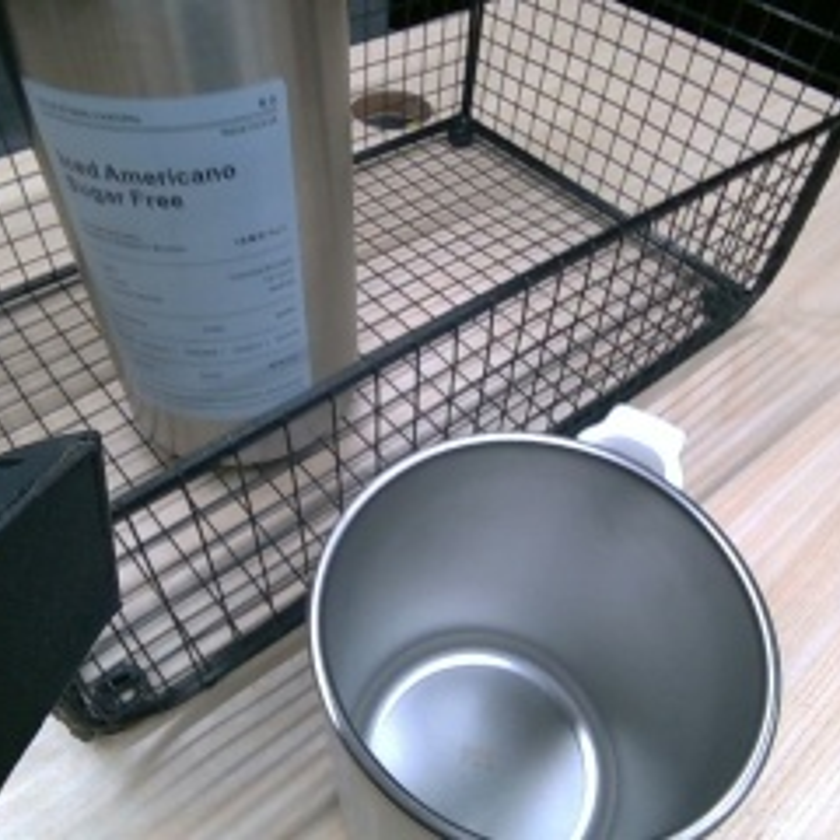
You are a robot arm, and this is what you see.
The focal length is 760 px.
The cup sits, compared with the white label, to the right in the photo.
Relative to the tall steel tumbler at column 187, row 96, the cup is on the right in the image.
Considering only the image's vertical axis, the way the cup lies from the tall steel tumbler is down.
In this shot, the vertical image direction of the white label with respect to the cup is up.
